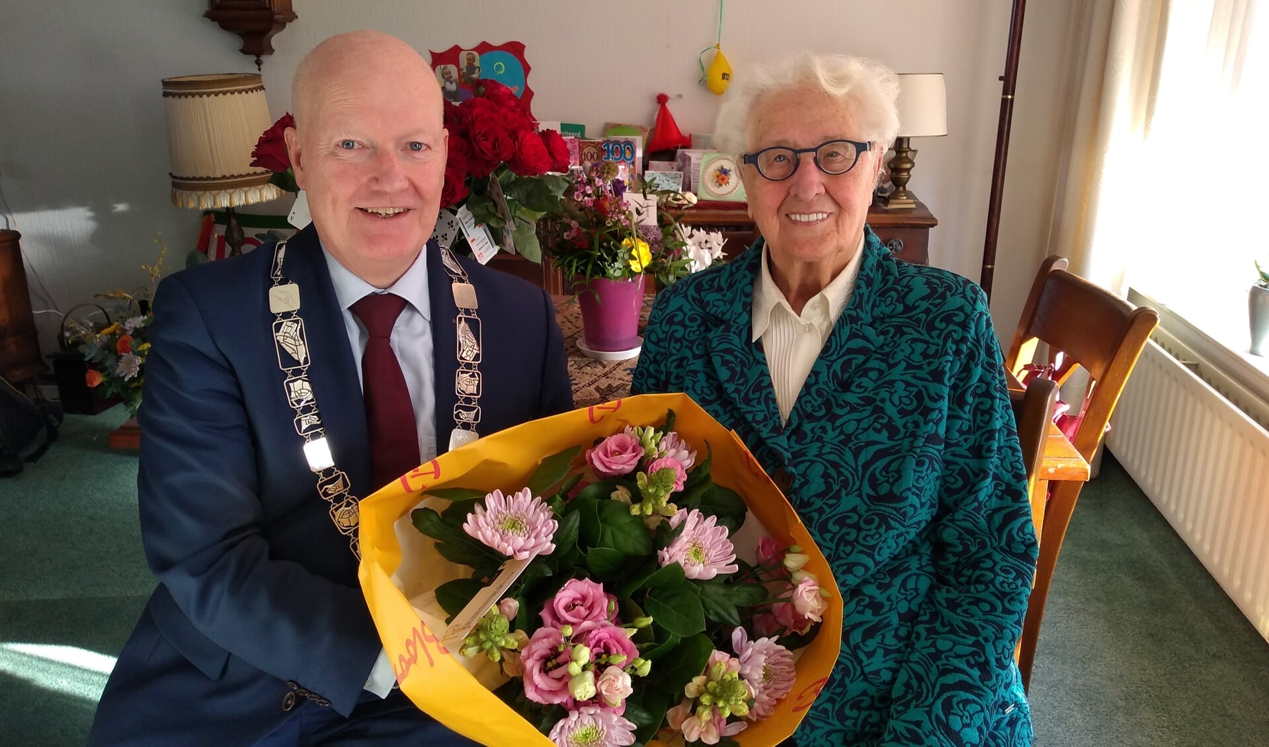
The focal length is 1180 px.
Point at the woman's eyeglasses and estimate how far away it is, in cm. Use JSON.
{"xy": [791, 158], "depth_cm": 124.3}
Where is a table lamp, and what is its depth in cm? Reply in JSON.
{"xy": [217, 145], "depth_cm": 253.9}
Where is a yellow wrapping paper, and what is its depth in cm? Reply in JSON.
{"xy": [510, 474], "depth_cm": 107.3}
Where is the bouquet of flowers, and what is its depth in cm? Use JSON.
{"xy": [606, 581], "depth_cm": 101.5}
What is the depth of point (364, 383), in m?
1.205
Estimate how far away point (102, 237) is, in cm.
300.2
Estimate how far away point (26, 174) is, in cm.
294.1
